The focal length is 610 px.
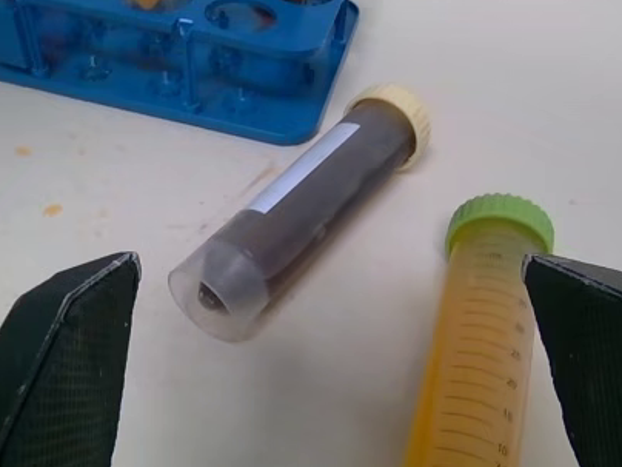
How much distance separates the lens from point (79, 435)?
0.071m

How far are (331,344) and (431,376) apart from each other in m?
0.037

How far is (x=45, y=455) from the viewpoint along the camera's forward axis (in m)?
0.062

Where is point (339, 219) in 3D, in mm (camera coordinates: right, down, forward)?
(10, -5, 208)

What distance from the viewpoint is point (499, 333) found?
0.177 meters

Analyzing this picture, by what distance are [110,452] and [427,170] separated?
0.197 metres

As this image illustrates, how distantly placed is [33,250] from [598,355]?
18.1 cm

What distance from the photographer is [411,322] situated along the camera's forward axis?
0.668ft

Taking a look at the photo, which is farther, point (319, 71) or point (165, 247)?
point (319, 71)

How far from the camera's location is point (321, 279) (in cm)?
21.0

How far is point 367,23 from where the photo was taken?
12.98 inches

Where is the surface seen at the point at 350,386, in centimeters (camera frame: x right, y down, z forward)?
(1.2, 4.6, 18.4)

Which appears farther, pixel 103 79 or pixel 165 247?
pixel 103 79

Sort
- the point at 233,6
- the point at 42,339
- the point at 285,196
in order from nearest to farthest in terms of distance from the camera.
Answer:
the point at 42,339, the point at 285,196, the point at 233,6

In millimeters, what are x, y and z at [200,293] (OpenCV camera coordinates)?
(-34, 18, 187)

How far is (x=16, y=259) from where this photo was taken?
20.0 cm

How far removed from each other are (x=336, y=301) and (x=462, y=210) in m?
0.053

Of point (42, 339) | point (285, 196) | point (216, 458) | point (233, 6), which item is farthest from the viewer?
point (233, 6)

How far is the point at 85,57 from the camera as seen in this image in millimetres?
264

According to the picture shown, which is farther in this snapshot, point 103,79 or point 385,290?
point 103,79

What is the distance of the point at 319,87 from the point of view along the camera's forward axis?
0.915 feet

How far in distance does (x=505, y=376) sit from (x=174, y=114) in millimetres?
167

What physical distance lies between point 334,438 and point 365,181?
9.1 centimetres
